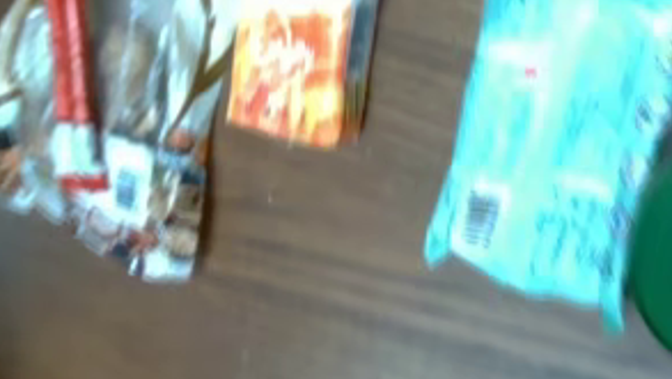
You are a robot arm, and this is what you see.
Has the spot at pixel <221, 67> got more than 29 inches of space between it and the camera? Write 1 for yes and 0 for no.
0
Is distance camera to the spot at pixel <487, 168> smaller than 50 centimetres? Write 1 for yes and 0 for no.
1
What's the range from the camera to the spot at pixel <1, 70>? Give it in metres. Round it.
0.38 metres or so.
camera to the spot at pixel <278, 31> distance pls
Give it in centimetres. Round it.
29 centimetres from the camera.
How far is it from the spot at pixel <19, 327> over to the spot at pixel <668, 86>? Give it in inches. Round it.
15 inches or so.
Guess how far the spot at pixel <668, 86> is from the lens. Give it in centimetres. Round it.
It's about 23 centimetres away.
